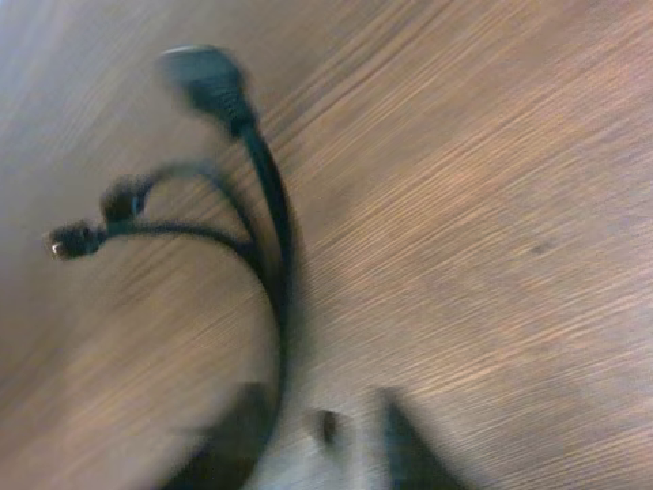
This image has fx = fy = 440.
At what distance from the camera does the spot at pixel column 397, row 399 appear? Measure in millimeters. Depth: 262 mm.
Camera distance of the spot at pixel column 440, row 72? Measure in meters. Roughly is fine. Roughly 0.24 m from the viewpoint.
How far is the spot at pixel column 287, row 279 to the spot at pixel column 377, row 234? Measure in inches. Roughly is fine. ~3 in
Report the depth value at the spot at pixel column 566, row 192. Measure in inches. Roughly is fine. About 8 in.
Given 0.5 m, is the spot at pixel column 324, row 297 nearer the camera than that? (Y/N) Y
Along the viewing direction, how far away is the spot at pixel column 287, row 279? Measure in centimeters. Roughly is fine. 30 cm or so.
